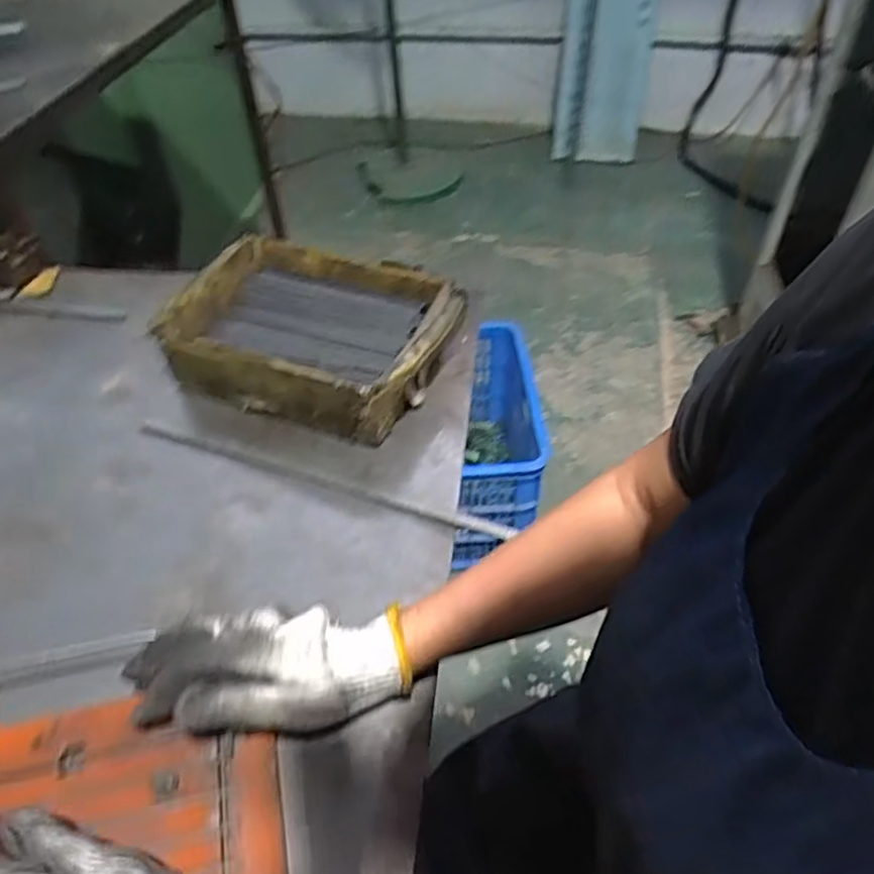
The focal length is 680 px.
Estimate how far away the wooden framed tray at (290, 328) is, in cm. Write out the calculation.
Endpoints: (174, 295), (440, 370)
True size ~ 26.9 cm
Size in the image = sqrt((440 - 174)**2 + (370 - 295)**2) = 276 px
Depth = focal length * true size / size in the image = 680 * 26.9 / 276 = 66.3 cm
